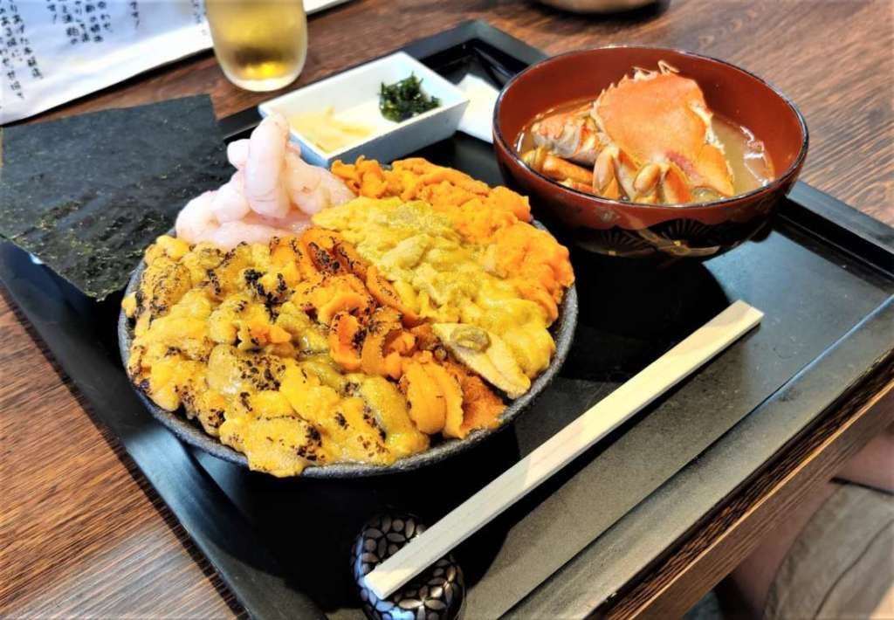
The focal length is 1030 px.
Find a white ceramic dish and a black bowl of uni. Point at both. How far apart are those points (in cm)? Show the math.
White ceramic dish: pixel (367, 113), depth: about 53.0 cm
Black bowl of uni: pixel (361, 468), depth: about 32.1 cm
Gap in the image plane: about 15.1 cm
Depth gap = 53.0 - 32.1 = 20.9 cm
Distance = sqrt(gap in the image plane^2 + depth gap^2) = sqrt(15.1^2 + 20.9^2) = 25.8 cm
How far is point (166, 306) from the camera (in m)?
0.355
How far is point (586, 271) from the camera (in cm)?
43.7
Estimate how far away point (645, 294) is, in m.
0.427
